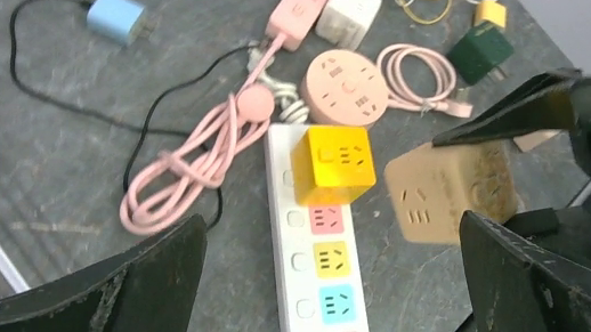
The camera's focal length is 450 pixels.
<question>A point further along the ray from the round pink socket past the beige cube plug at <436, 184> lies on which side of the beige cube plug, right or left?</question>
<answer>right</answer>
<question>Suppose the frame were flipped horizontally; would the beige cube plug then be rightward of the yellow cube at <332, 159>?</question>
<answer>no</answer>
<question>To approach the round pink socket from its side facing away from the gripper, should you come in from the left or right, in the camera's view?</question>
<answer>left</answer>
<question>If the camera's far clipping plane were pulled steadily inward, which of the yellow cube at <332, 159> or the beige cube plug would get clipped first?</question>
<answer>the yellow cube</answer>
